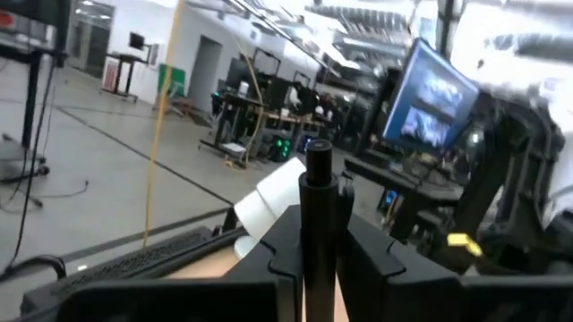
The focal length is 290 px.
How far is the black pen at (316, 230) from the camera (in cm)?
8.3
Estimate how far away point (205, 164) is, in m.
3.767
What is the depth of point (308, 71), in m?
5.121
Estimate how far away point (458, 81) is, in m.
1.355
